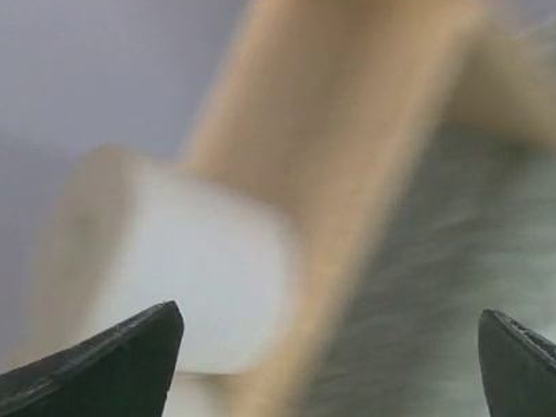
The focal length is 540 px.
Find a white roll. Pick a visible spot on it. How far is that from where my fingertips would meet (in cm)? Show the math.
Where the fingertips would meet: pixel (327, 319), depth ≈ 14.9 cm
White roll: pixel (140, 234), depth ≈ 23.8 cm
Ahead = object depth - fingertip depth = 23.8 - 14.9 = 8.9 cm
Right of the fingertips ≈ -8.6 cm
Down from the fingertips ≈ -2.7 cm
Total distance = sqrt(ahead^2 + right^2 + down^2) = sqrt(8.9^2 + (-8.6)^2 + (-2.7)^2) = 12.7 cm
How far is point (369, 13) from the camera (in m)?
0.327
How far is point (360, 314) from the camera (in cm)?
55.1
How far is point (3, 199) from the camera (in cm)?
55.9
